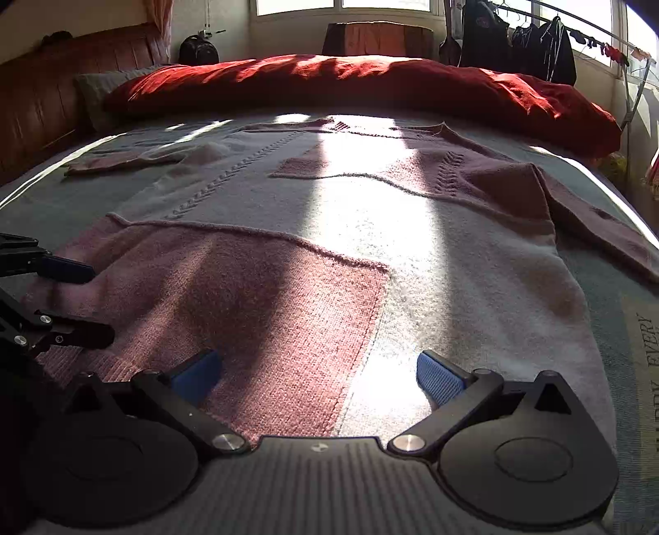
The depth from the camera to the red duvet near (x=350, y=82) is 63 cm.
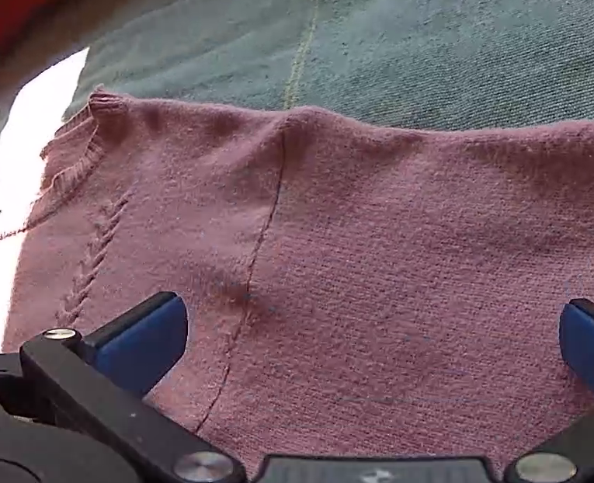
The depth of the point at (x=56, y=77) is 49 cm.
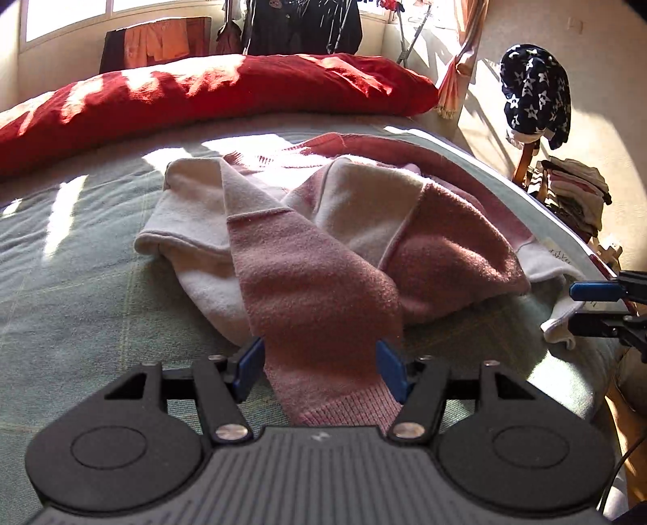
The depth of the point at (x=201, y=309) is 21 cm.
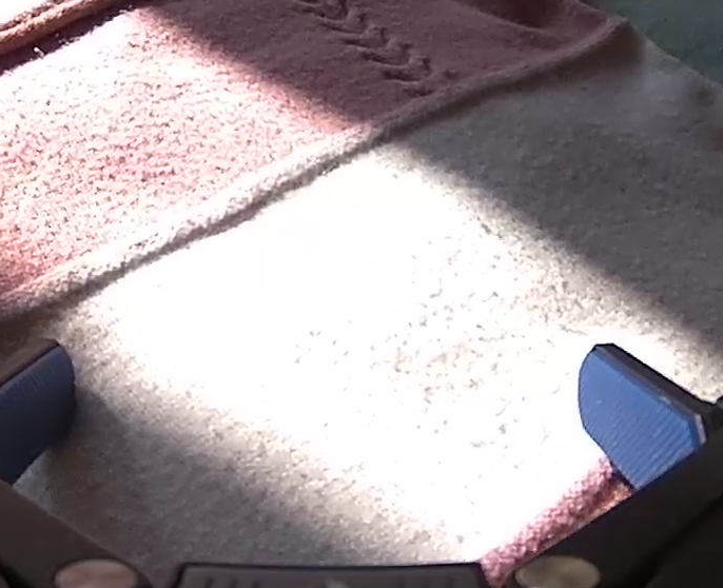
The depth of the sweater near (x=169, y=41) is 22 cm.
